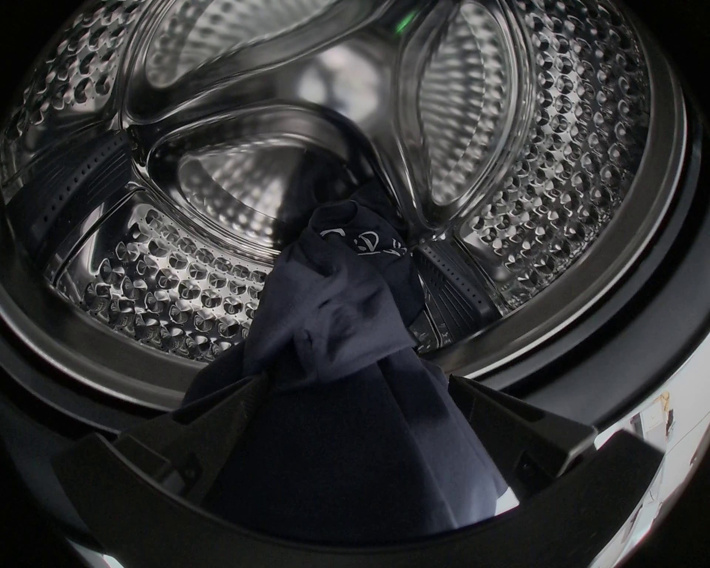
Input: Distance of pixel [311, 165] from camera < 10 centimetres?
Output: nope
Input: Tell me how much more distant pixel [506, 141] is than pixel [274, 141]. Tell me briefly.
Output: The additional distance from the camera to pixel [506, 141], beyond pixel [274, 141], is 3.0 centimetres.
Input: the depth at pixel [289, 158]? Tell me briefly.
Output: The range from the camera to pixel [289, 158] is 17.9 centimetres.
Input: I need to know which is nearer the camera, pixel [368, 128] or pixel [445, 149]. Tell me briefly.
Output: Of pixel [368, 128] and pixel [445, 149], the camera is closer to pixel [368, 128].
Input: What is the depth value of pixel [290, 119]? Tell me briefly.
Output: The depth of pixel [290, 119] is 14.2 centimetres.
Input: Report the point-to-point distance between pixel [290, 119] and pixel [311, 165]. Tell me briefly.
Output: The Euclidean distance from pixel [290, 119] to pixel [311, 165] measures 5.6 centimetres.
